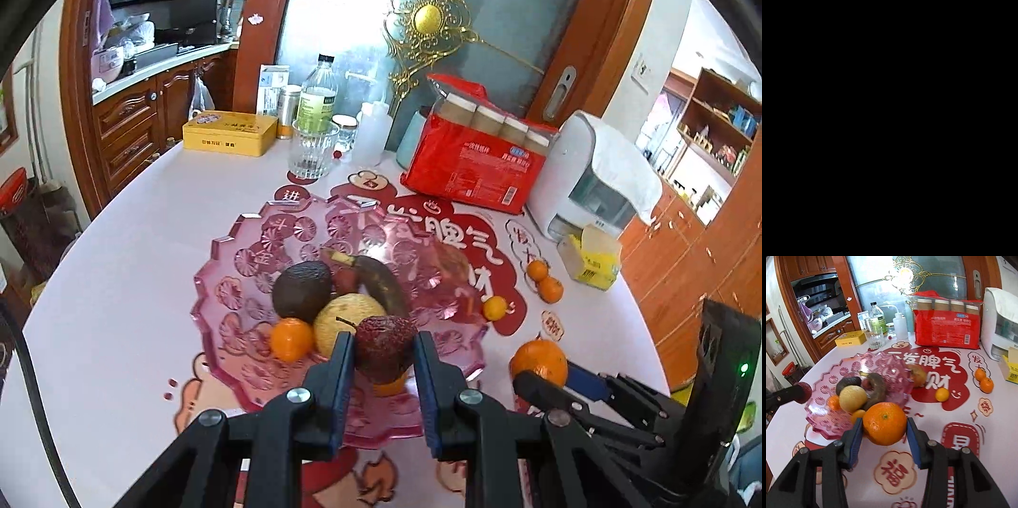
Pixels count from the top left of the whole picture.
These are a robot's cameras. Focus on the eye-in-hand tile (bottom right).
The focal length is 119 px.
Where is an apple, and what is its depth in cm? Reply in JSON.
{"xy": [917, 375], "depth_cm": 27.7}
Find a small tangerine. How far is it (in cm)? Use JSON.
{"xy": [942, 394], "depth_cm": 25.1}
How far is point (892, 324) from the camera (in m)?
0.539
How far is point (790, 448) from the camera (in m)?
0.249
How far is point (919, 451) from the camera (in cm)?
7.0
